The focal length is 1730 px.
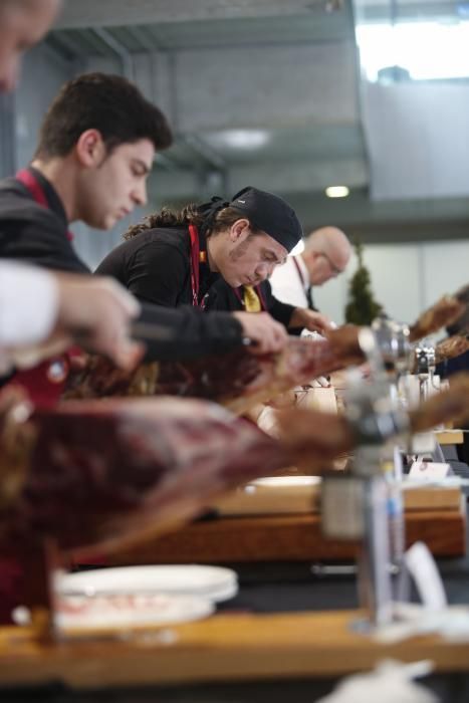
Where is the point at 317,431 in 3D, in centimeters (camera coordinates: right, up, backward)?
(10, -10, -214)

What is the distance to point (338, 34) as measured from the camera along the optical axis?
44.4 feet

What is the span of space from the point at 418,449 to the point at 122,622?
2.64 meters

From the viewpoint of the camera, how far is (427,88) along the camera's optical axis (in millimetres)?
18295

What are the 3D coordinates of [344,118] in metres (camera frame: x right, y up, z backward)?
(0.88, 1.86, -13.76)

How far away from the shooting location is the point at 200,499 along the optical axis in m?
2.09

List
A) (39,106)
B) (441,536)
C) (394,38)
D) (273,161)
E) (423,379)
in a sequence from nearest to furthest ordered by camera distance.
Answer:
(441,536)
(423,379)
(39,106)
(394,38)
(273,161)

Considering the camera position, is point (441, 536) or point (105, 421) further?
point (441, 536)

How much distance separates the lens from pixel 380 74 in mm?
17555

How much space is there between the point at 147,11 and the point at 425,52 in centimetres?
708

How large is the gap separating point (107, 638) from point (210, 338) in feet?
3.77

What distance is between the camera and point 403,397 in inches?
196

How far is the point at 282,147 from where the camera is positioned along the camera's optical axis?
58.6ft

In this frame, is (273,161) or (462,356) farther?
(273,161)

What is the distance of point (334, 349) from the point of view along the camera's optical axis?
3632 mm

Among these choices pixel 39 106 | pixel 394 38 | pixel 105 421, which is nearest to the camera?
pixel 105 421

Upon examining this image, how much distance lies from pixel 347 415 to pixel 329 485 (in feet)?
0.39

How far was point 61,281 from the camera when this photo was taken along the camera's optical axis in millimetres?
2021

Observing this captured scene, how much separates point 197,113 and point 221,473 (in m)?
12.1

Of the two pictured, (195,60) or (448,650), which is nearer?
(448,650)

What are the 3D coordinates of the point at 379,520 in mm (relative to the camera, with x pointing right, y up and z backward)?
(193, -225, -2299)

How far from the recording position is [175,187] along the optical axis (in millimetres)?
19808

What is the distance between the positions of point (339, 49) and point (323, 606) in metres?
11.4
